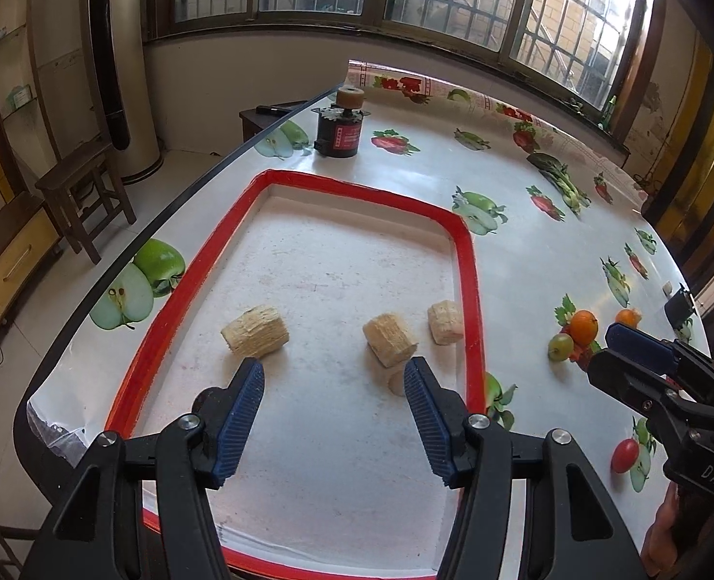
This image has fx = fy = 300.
| the spot at x=171, y=342 camera range (centimetres) | 17 |
| the spot at x=340, y=339 z distance from camera (centimetres) | 21 |
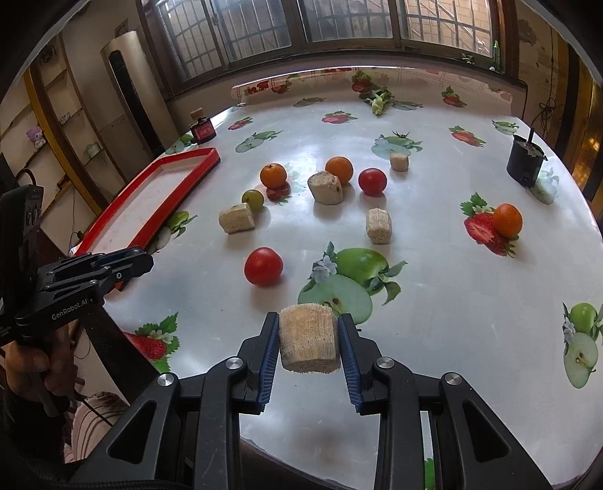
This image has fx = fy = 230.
| the spot at x=427, y=280 camera range (centimetres) | 18 |
| the spot at x=247, y=174 z distance from camera (centimetres) | 34 |
